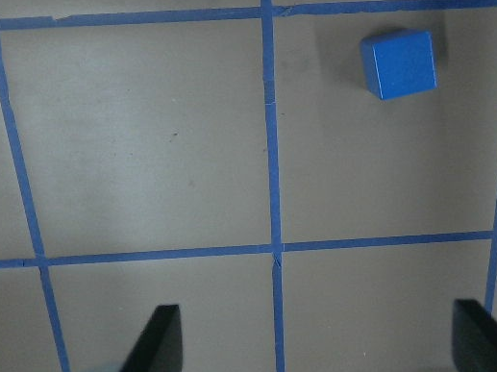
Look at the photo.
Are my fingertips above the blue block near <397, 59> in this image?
no

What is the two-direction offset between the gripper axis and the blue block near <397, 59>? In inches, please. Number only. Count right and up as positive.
(+3.3, +4.3)

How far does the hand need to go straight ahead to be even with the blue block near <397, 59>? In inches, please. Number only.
8.9

